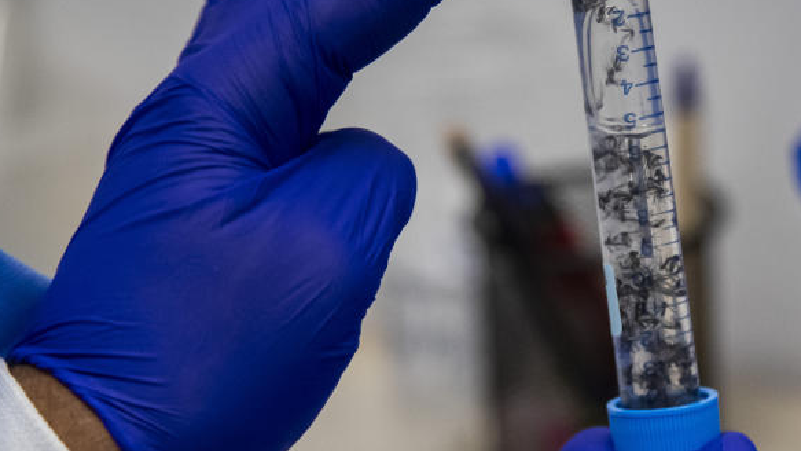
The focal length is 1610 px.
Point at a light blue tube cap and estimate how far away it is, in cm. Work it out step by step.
Location: (664, 428)
Edge pixels: (613, 435), (717, 420)
Apparent size = sqrt((717 - 613)**2 + (435 - 420)**2) = 105 px
True size ~ 2.2 cm
Distance from the camera = focal length * true size / apparent size = 1610 * 2.2 / 105 = 33.7 cm
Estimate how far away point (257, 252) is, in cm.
32.3
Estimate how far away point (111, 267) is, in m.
0.33
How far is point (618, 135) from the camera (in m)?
0.34
